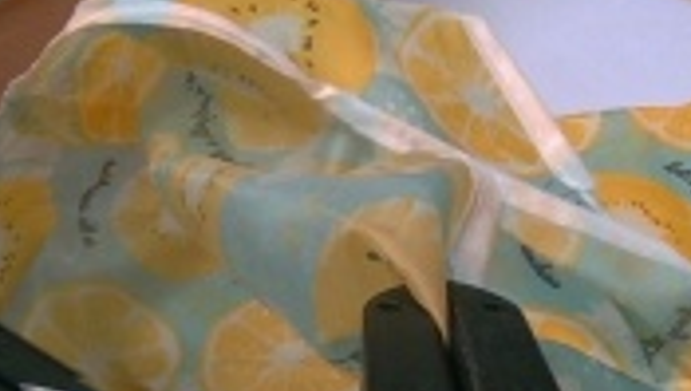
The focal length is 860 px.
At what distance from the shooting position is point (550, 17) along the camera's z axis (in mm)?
366

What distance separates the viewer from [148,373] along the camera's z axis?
231mm

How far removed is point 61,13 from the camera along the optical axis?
277 millimetres

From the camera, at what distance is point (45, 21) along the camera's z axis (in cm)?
27.5

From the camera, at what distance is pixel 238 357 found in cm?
23.6

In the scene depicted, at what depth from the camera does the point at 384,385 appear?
0.083m

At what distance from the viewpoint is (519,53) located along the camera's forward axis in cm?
35.0

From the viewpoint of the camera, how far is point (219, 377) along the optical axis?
233 millimetres
